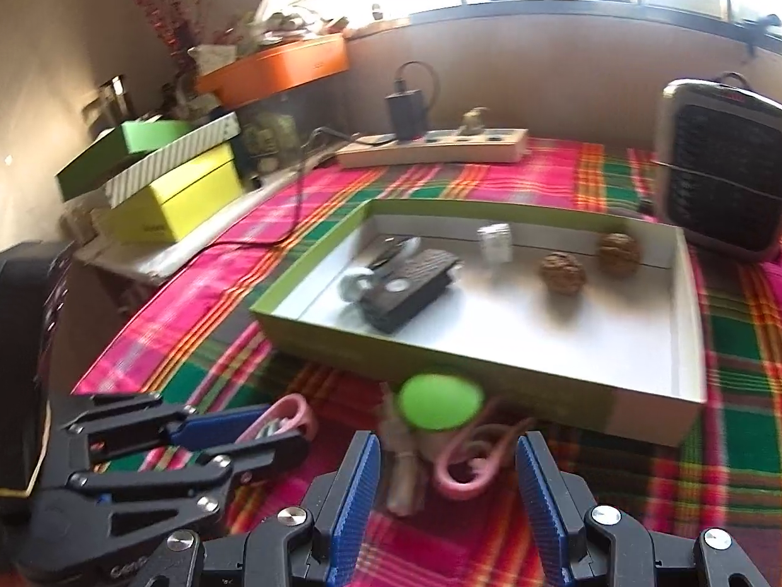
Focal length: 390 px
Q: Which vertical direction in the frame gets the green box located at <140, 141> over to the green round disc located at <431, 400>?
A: Down
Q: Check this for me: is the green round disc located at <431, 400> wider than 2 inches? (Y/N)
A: N
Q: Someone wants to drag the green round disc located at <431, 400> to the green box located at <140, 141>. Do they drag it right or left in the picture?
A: Left
